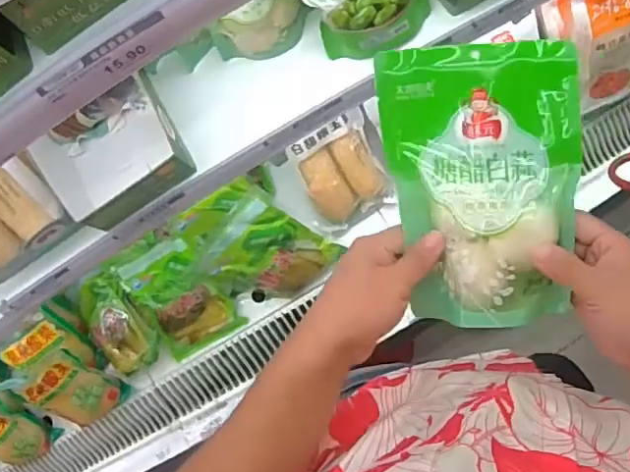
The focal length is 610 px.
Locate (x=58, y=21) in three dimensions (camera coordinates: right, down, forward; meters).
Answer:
(-0.168, -0.137, 0.351)

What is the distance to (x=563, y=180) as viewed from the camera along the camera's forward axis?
412 mm

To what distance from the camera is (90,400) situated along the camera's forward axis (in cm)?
98.0

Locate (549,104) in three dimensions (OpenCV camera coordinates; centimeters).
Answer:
(16.6, -9.3, 40.3)

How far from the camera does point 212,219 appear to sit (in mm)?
926

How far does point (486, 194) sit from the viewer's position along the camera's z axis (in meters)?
0.42

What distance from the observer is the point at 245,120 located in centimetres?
85.1

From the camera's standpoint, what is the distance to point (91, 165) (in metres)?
0.69

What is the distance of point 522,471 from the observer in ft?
1.00

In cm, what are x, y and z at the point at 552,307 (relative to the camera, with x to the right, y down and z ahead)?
(17.9, 5.5, 43.2)

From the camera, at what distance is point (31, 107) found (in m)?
0.38

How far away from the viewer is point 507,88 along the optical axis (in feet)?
1.36
